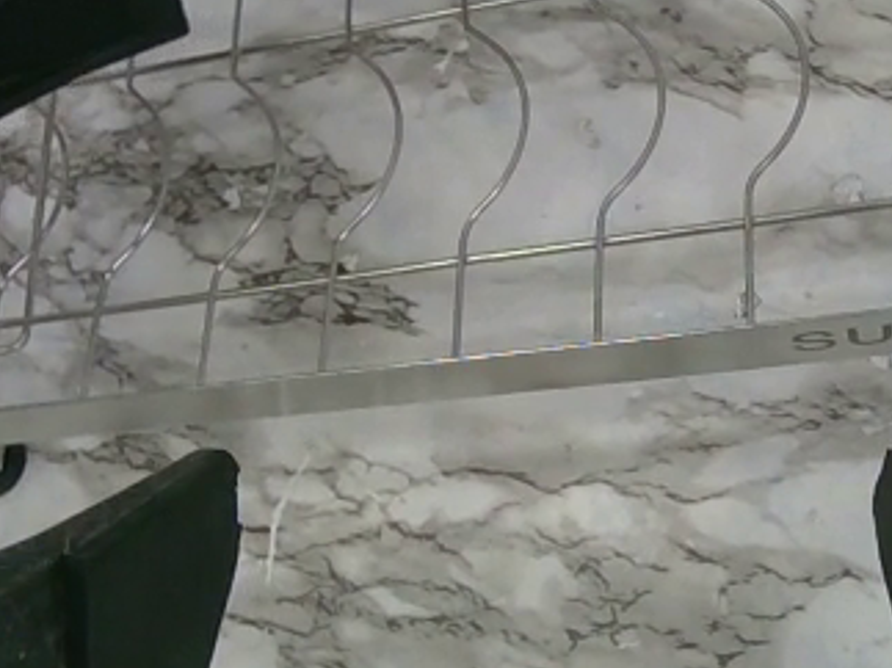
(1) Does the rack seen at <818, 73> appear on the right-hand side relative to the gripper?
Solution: Yes
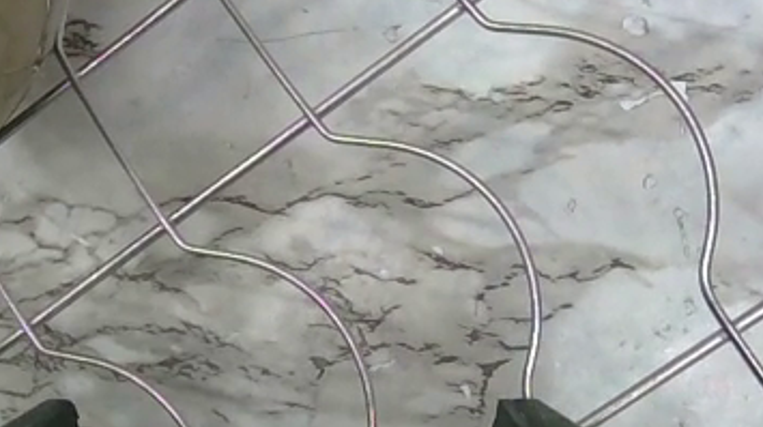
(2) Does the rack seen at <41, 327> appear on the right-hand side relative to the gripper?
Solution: No
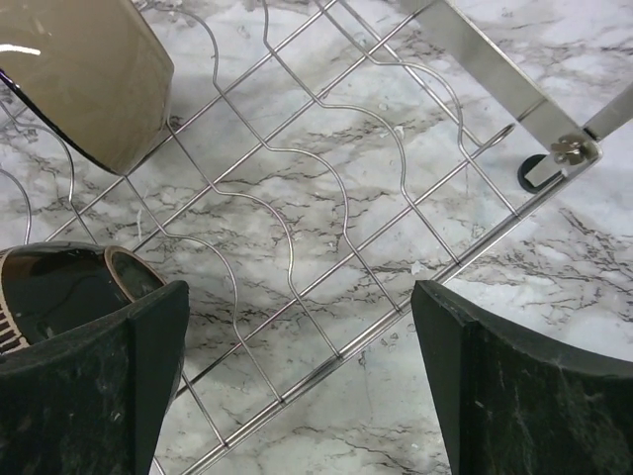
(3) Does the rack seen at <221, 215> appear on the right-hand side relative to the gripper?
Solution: No
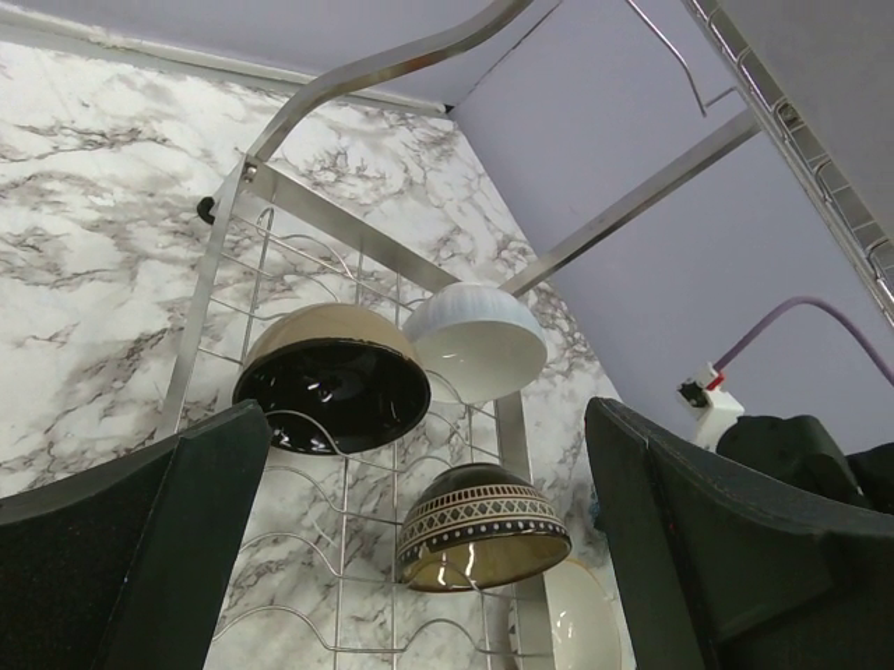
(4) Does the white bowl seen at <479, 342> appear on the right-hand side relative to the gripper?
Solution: Yes
